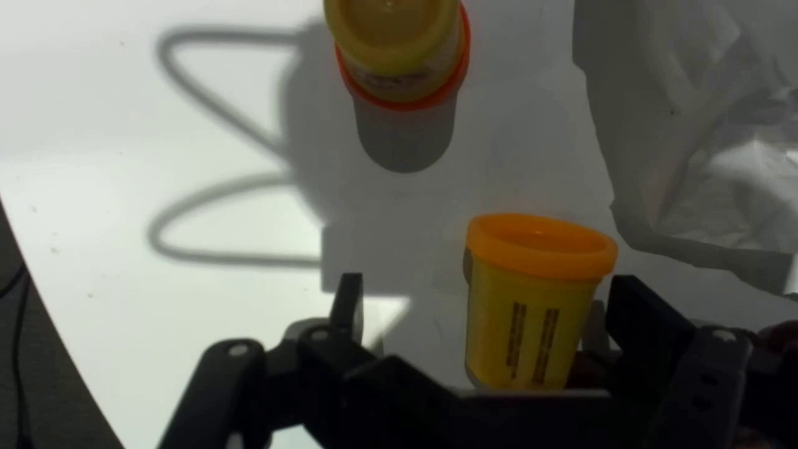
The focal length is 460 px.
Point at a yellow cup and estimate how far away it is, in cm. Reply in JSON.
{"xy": [541, 257], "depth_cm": 14.4}
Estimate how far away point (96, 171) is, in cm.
19.8
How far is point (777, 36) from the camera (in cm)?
13.5
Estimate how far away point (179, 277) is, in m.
0.203
